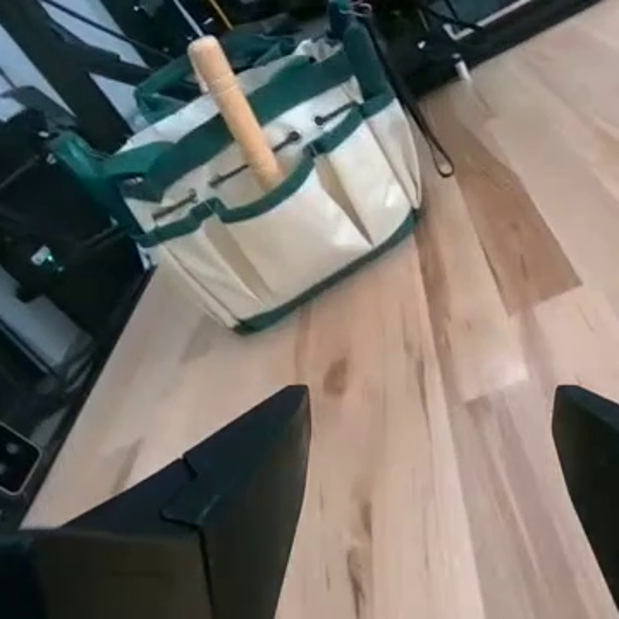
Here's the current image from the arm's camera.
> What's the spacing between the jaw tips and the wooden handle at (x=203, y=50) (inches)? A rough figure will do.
11 inches.
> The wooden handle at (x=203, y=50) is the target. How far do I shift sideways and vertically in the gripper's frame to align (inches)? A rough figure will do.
Left 5 inches and up 3 inches.
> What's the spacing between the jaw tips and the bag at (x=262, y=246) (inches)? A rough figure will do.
11 inches.
